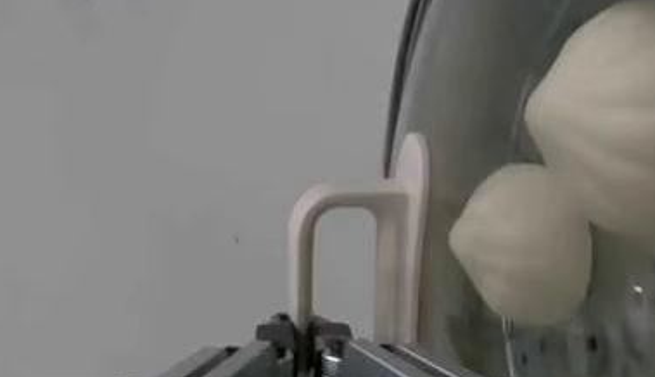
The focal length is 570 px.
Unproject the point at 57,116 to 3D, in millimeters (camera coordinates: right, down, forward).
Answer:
(-245, -65, 493)

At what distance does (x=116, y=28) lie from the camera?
0.485 meters

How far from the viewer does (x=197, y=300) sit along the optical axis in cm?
54.0

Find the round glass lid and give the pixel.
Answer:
(460,63)

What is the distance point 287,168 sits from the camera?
1.726ft

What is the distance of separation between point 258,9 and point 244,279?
0.249 m

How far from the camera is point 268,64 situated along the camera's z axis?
50.7 cm

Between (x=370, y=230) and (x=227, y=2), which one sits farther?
(x=370, y=230)

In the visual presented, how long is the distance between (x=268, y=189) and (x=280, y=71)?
0.353 feet

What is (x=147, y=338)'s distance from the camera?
1.779 feet

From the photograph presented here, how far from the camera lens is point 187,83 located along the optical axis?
1.644 ft

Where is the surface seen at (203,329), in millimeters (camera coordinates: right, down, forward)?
(-123, 138, 547)

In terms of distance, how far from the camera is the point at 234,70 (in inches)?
19.83

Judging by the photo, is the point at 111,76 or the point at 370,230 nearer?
the point at 111,76

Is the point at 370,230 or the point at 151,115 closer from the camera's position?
the point at 151,115

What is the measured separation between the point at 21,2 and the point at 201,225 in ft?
0.830

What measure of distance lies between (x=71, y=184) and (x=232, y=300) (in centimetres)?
18.7

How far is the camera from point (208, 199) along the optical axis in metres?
0.523
